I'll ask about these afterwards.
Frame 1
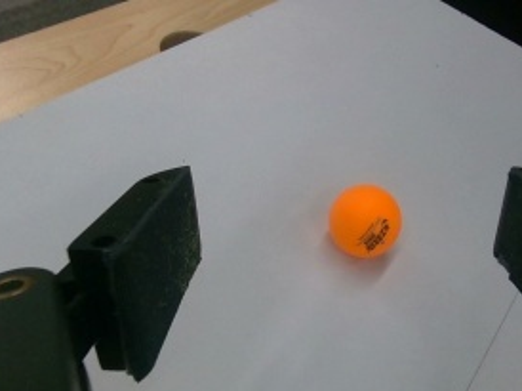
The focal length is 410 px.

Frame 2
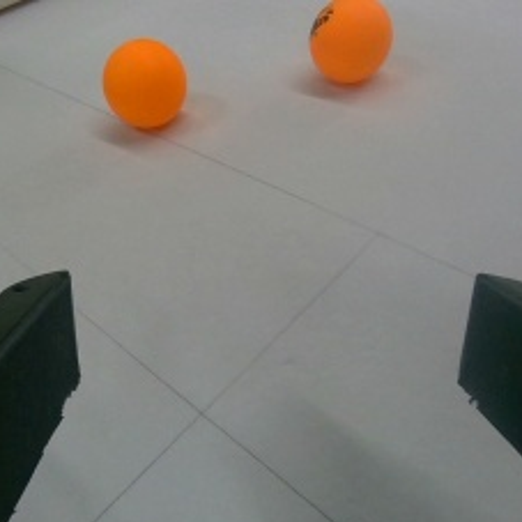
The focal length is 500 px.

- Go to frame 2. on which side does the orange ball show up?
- left
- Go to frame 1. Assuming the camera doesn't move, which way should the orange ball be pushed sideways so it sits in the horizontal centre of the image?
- left
